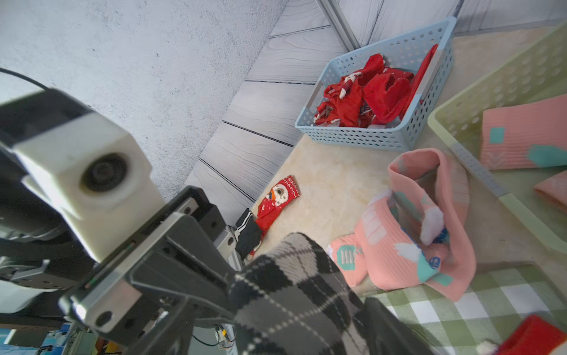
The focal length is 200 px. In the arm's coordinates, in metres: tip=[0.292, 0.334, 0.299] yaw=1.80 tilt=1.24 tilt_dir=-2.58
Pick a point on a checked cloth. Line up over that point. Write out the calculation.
Checked cloth: pixel (511, 293)
Spot straight below the gripper: (427, 333)
Offset right in the image ≈ 0.094 m
Offset up in the image ≈ 0.030 m
Image right, in the arm's axes = (cos(yaw), sin(yaw)) = (cos(1.80), sin(1.80)) = (-0.227, 0.974)
Image up, in the arm's axes = (-sin(yaw), cos(yaw)) = (-0.974, -0.227)
Move = offset right × image right + offset up × image up = 0.094 × (-0.227, 0.974) + 0.030 × (-0.974, -0.227) = (-0.051, 0.085) m
Goal = tip + move = (0.292, 0.334) + (-0.051, 0.085) = (0.241, 0.419) m
Length of the move = √((-0.051)² + 0.085²) = 0.099 m
Already lined up (within 0.02 m)? 0.099 ≥ 0.02, so no
